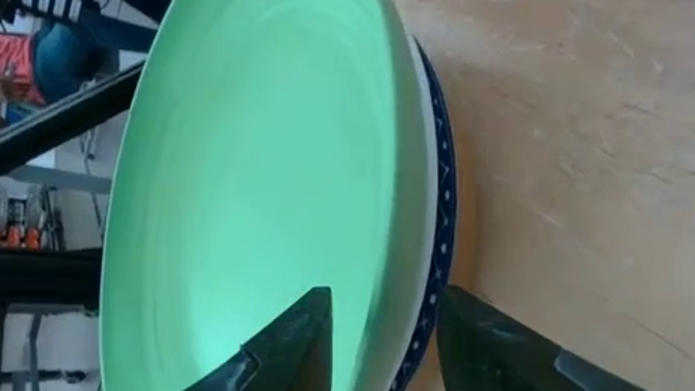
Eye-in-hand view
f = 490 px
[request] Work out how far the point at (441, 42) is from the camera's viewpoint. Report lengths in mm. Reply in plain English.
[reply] Seen from the camera, the point at (441, 42) lies at a depth of 223 mm.
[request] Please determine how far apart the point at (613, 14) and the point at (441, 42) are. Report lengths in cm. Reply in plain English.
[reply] The point at (613, 14) and the point at (441, 42) sit about 7.7 cm from each other.
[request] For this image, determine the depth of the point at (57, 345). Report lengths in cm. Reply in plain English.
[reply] In camera coordinates, the point at (57, 345) has a depth of 247.5 cm.
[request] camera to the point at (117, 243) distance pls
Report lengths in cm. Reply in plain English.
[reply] From where the picture was taken, the point at (117, 243) is about 27.0 cm away.
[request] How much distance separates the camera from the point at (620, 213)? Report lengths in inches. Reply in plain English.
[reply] In this image, the depth of the point at (620, 213) is roughly 5.9 in.
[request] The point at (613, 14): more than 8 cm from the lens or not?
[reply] Yes
